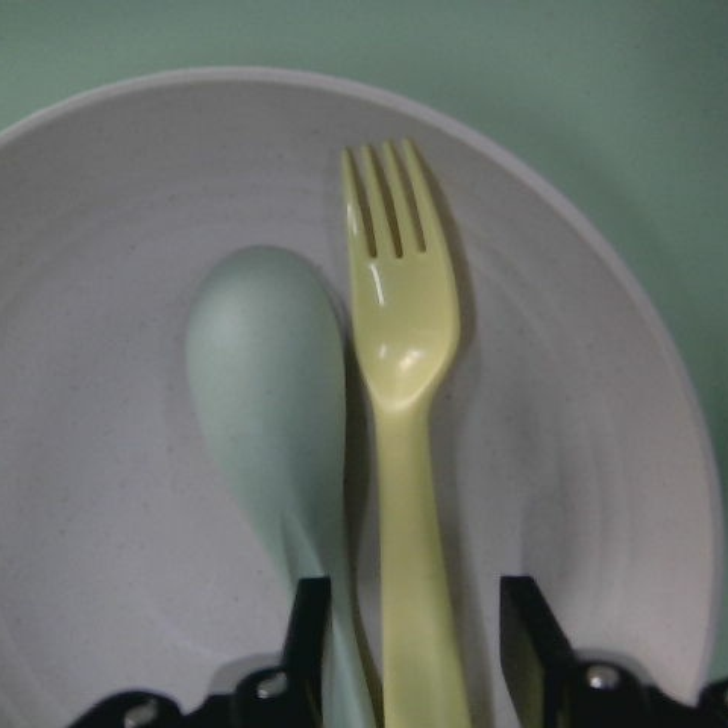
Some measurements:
[request] Which of the fork at (401, 272) or the spoon at (266, 378) could be slid left, as the camera sees it, without getting any closer to the other?
[reply] The spoon.
[request] Once the picture is given a quarter turn to the left, is the spoon at (266, 378) positioned higher or lower than the fork at (401, 272)?
[reply] Lower.
